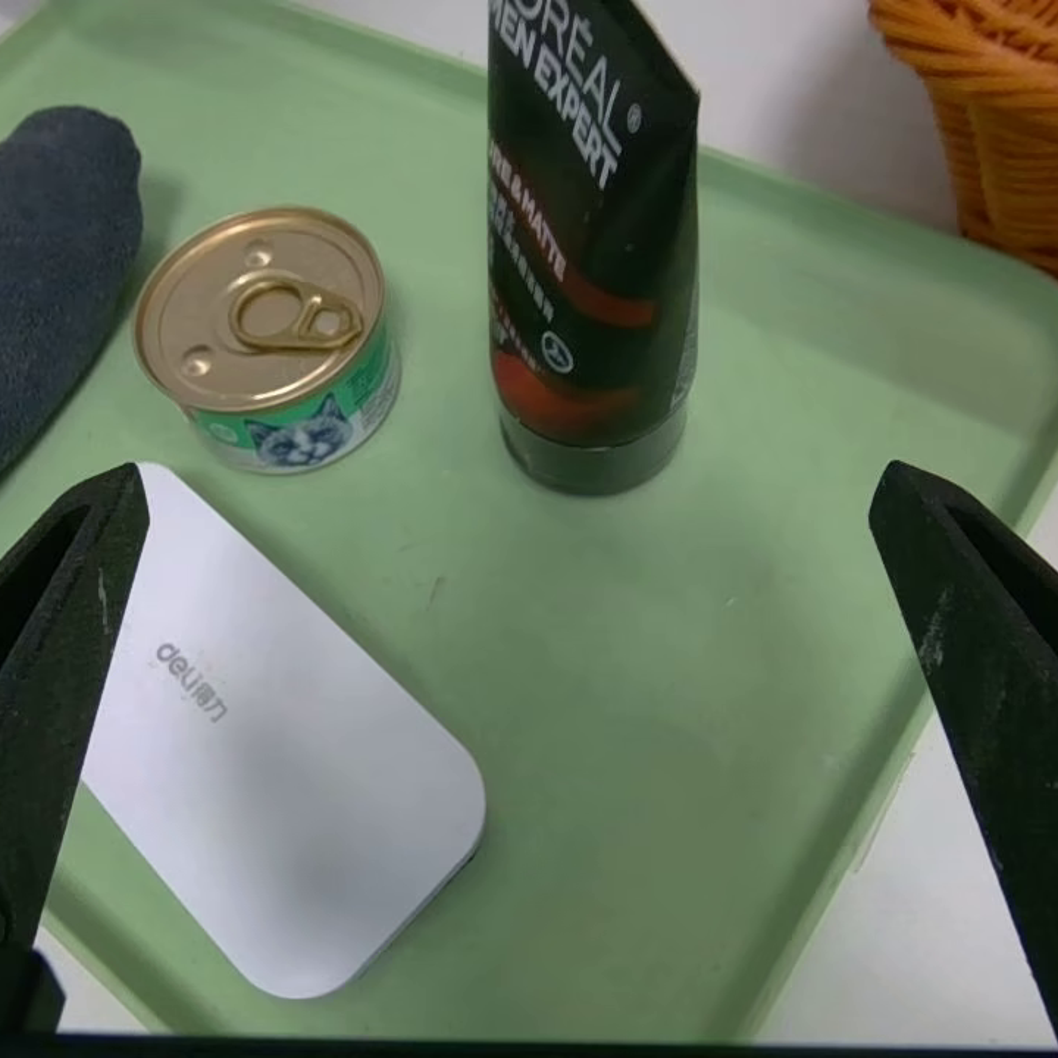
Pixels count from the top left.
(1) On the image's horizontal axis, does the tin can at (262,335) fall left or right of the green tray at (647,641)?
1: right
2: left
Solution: 2
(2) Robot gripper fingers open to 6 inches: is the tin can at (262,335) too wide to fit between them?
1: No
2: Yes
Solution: 1
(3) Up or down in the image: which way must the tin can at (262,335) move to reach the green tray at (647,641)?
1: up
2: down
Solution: 2
